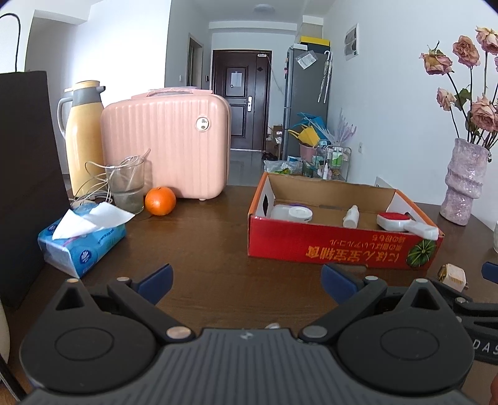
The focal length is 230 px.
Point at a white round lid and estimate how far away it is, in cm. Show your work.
Location: (299, 212)
Edge pixels: (288, 210), (312, 215)
Apparent size = √((312 - 288)² + (215 - 210)²) = 25 px
True size ≈ 4.0 cm
Depth = focal length × true size / apparent size = 230 × 4.0 / 25 = 36.8 cm
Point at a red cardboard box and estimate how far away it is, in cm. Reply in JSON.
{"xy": [319, 241], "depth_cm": 31.8}
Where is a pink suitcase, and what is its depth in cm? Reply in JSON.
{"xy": [184, 124], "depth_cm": 44.1}
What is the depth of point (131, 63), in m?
2.164
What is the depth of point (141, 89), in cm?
231.1
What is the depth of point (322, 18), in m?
2.608
